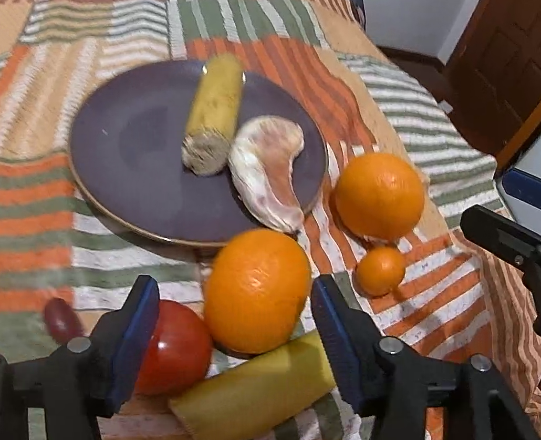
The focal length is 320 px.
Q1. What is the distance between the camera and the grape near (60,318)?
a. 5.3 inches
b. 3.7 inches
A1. a.

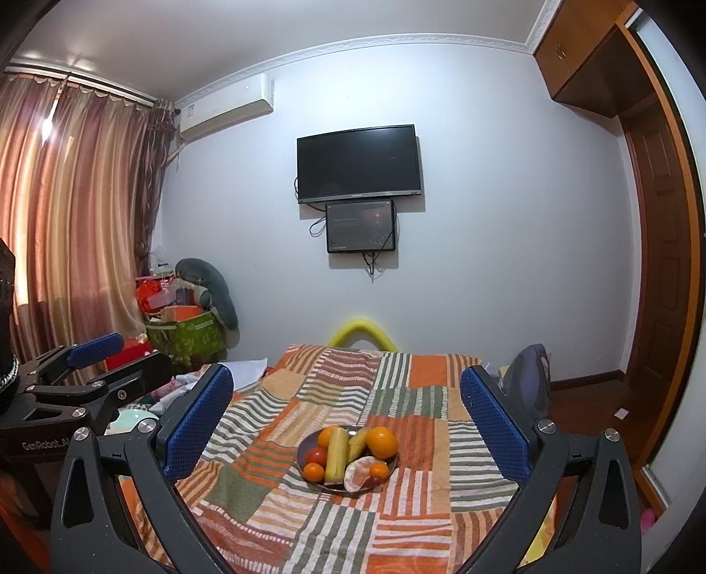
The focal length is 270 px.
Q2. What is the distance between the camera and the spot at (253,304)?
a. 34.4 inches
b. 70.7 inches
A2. b.

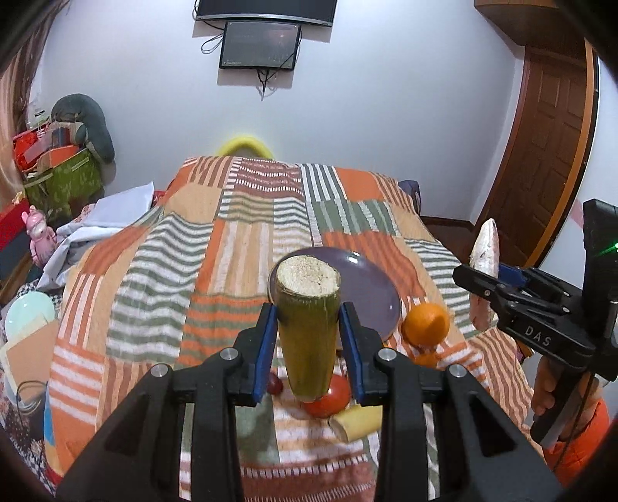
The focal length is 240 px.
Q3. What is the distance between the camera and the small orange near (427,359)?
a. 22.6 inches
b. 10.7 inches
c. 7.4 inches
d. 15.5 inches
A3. b.

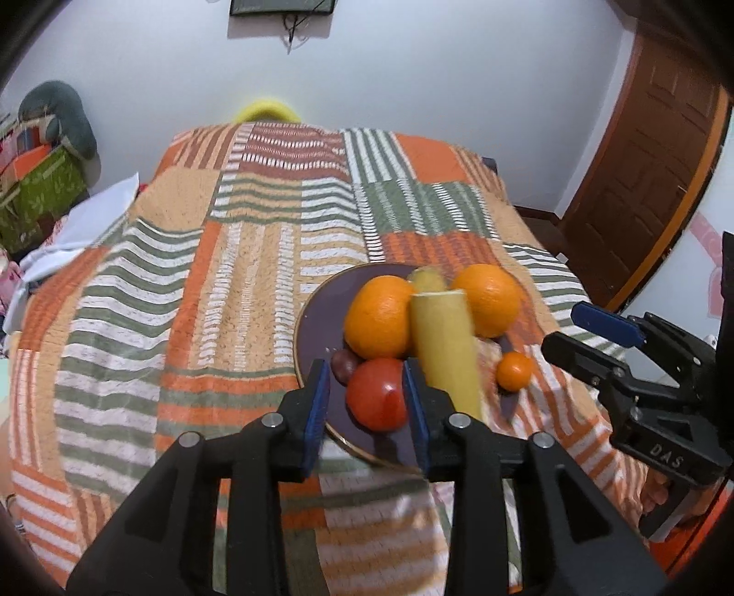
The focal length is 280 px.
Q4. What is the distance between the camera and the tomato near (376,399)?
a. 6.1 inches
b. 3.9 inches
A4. a.

